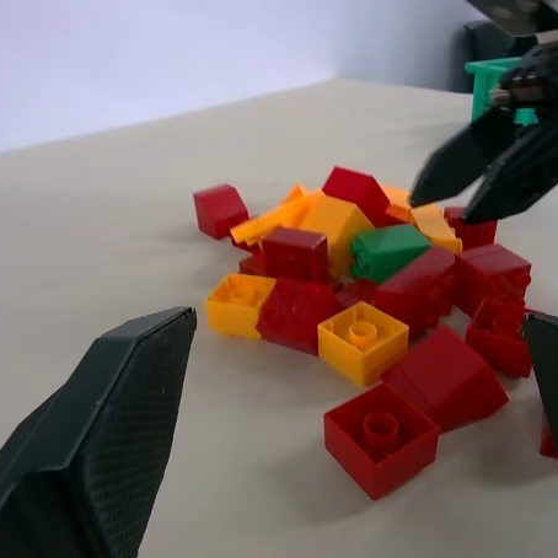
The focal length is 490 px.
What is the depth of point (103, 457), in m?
0.062
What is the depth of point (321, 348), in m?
0.239
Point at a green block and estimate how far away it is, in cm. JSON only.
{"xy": [384, 251], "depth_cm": 27.4}
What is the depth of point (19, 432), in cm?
6.2
